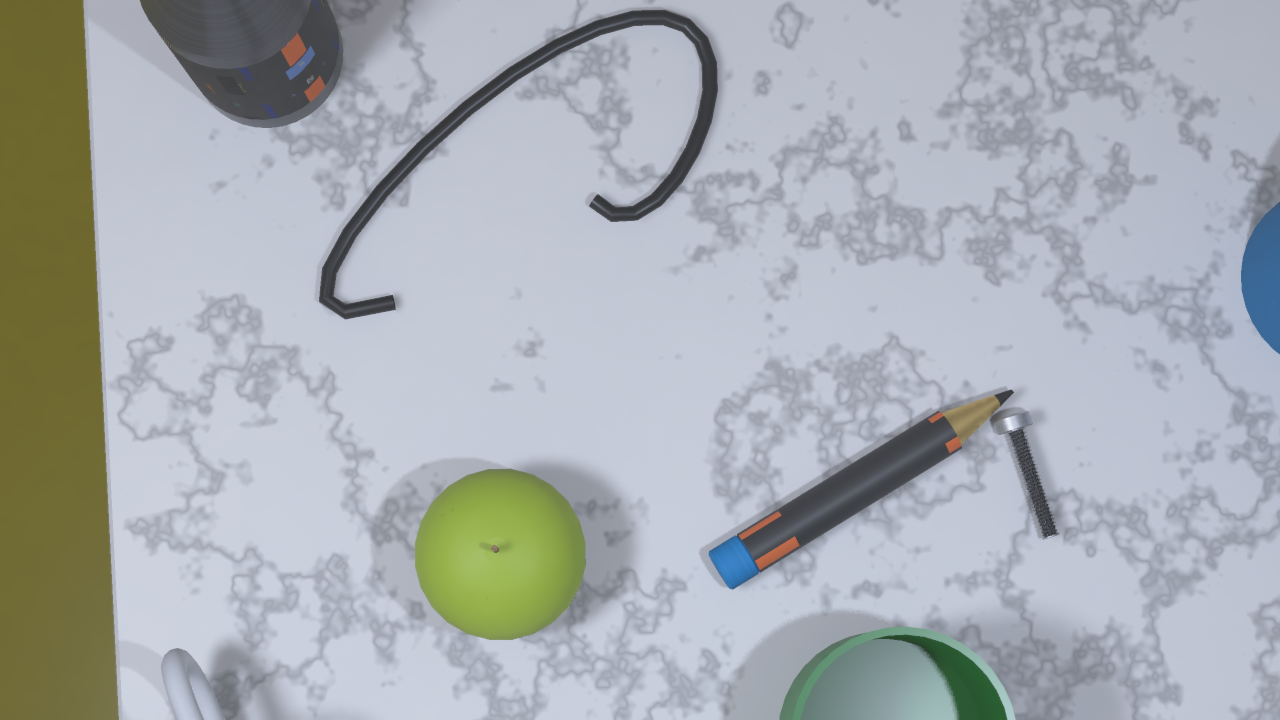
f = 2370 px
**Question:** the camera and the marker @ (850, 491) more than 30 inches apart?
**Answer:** yes

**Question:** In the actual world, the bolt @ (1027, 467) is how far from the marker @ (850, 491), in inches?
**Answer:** 3.0 inches

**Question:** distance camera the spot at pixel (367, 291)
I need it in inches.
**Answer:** 39.2 inches

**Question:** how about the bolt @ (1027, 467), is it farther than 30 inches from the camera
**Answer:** yes

